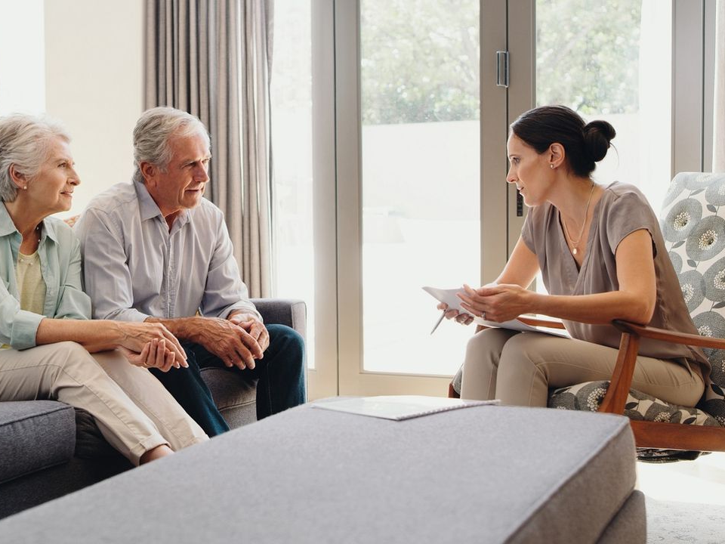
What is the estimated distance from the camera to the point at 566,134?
7.45 ft

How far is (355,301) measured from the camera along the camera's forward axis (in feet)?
12.9

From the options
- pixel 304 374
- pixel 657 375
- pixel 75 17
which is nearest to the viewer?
pixel 657 375

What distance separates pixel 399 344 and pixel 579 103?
137 cm

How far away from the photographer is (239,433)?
57.2 inches

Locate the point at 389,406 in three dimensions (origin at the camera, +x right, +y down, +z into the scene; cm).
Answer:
(6, 28, 171)

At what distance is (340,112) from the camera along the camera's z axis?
3.91m

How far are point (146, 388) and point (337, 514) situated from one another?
1.12 m

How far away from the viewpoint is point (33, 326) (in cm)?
198

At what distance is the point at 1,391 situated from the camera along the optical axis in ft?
6.49

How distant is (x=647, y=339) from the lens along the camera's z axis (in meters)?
2.18

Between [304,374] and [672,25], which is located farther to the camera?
[672,25]

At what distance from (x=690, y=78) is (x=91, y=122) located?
2800 mm

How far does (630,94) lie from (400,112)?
1.02 metres

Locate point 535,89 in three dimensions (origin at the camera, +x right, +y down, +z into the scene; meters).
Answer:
(0.75, -0.79, 3.57)

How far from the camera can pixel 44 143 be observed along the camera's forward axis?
85.9 inches

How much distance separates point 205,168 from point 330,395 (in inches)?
69.8

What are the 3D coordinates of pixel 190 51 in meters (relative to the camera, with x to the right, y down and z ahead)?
(-0.83, -1.07, 3.96)

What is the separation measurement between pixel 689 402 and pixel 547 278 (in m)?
0.54

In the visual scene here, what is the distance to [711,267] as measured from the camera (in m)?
2.45

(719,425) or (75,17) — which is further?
(75,17)

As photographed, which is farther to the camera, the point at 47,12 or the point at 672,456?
the point at 47,12

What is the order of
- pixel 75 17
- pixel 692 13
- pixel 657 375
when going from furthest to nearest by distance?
pixel 75 17
pixel 692 13
pixel 657 375
